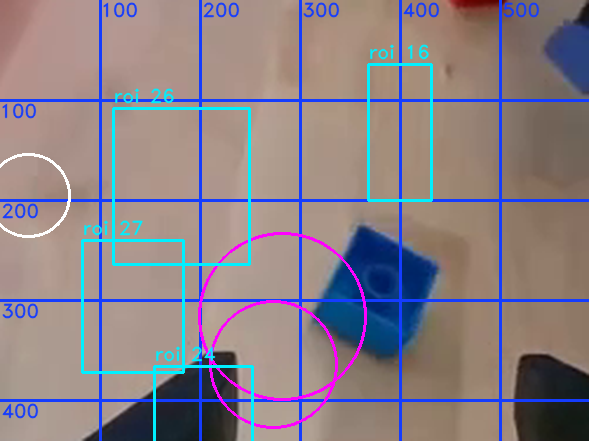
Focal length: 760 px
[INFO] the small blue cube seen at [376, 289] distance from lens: 10 inches.
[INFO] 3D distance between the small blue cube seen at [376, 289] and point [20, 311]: 5 inches.
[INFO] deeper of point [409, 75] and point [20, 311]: Point [409, 75].
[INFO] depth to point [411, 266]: 10 inches.
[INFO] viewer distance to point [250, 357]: 10 inches.
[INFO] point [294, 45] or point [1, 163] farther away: Point [294, 45].
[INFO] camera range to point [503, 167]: 13 inches.
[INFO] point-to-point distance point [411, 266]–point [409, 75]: 5 inches.
